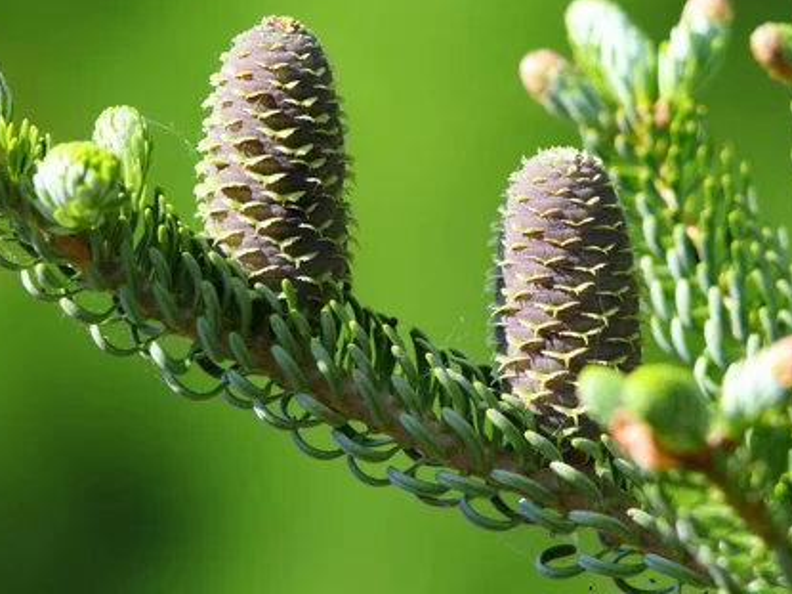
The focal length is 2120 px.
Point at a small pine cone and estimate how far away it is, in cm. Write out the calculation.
Pixel: (277, 161)
Endpoints: (264, 20), (306, 298)
Size in the image = √((306 − 264)² + (298 − 20)²) = 281 px
True size ≈ 5.4 cm
Depth = focal length × true size ÷ size in the image = 2120 × 5.4 ÷ 281 = 40.7 cm
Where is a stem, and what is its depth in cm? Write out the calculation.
Pixel: (392, 411)
Endpoints: (54, 245), (707, 577)
Size in the image = √((707 − 54)² + (577 − 245)²) = 733 px
True size ≈ 13.5 cm
Depth = focal length × true size ÷ size in the image = 2120 × 13.5 ÷ 733 = 39.0 cm
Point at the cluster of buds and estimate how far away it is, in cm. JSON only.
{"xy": [684, 411], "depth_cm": 29.3}
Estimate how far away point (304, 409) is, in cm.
39.4
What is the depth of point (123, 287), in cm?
38.8
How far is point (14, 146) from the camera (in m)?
0.385
